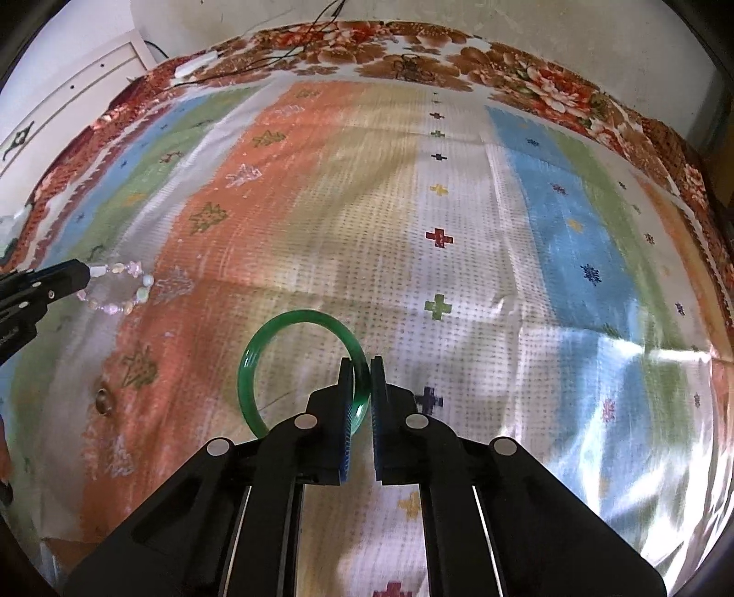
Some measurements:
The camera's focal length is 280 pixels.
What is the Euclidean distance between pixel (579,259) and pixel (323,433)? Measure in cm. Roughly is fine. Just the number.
24

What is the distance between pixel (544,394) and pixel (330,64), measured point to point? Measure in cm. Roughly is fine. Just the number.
64

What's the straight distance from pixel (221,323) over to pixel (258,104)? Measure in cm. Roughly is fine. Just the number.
36

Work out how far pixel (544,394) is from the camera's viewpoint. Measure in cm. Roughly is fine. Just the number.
14

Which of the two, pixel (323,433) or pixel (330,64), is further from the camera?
pixel (330,64)

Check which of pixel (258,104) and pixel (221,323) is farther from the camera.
pixel (258,104)

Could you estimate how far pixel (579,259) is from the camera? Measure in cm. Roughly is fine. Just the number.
19

